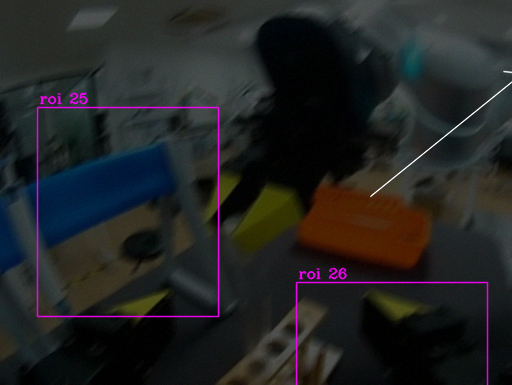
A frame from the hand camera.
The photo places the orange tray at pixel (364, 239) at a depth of 46 centimetres.
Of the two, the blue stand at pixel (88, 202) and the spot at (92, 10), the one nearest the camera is the blue stand at pixel (88, 202).
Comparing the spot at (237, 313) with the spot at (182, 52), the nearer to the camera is the spot at (237, 313).
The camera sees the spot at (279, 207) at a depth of 16 centimetres.
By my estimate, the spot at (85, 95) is 455 centimetres from the camera.
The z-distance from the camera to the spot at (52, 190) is 21 centimetres.
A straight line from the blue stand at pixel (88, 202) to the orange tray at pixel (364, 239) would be 46 centimetres long.
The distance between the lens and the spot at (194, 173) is 409 centimetres.
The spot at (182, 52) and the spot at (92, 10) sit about 267 centimetres from each other.
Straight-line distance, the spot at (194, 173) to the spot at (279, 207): 406 centimetres.
